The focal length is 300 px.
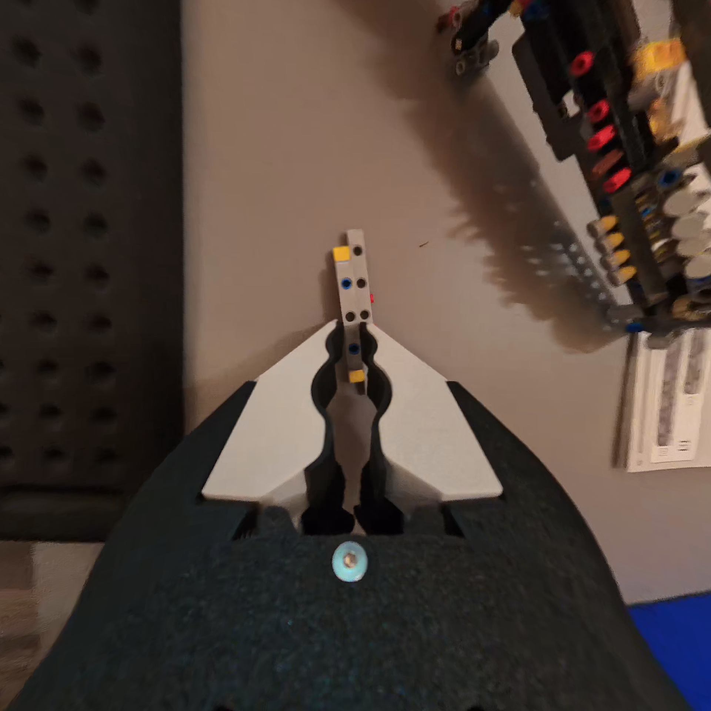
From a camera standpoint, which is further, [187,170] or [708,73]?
[187,170]

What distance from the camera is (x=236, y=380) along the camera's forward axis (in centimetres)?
16.3

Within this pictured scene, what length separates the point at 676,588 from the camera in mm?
202

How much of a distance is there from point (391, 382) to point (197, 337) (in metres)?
0.116

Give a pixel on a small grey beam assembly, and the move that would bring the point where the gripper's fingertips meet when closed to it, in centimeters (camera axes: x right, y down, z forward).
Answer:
(354,284), offset (0.0, -2.0, -0.3)

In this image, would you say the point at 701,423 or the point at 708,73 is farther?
the point at 701,423

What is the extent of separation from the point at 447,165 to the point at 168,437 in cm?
20.1

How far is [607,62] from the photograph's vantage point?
0.100 m

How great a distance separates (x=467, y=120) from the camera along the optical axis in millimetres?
152

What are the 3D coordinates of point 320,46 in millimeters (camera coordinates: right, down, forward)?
(-17, -149, 143)

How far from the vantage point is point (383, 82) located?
14.7 centimetres

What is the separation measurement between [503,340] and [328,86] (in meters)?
0.159

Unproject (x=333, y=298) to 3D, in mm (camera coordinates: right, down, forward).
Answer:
(-12, -31, 160)

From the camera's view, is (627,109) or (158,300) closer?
(627,109)

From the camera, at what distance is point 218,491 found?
6.4 cm

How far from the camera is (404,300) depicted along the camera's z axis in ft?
0.536

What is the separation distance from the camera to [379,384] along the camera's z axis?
10.2cm

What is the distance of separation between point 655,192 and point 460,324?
0.291 feet
